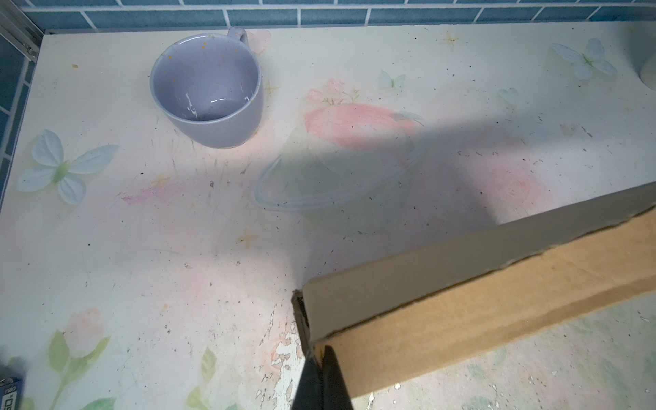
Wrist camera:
**How far is the spot at (x=424, y=33) from me, looking through this camera?**
Its depth is about 40.8 cm.

**Let me know the depth of the spot at (x=449, y=228).**
Around 31.0 cm.

**In the actual world, the spot at (x=310, y=203) is how far from the spot at (x=424, y=33)?**
About 36.6 cm.

**distance from the spot at (x=445, y=81) to the spot at (x=240, y=147)?**
Looks like 34.9 cm.

**The spot at (x=60, y=16) is how far from the spot at (x=197, y=200)?**
Estimated: 35.8 cm.

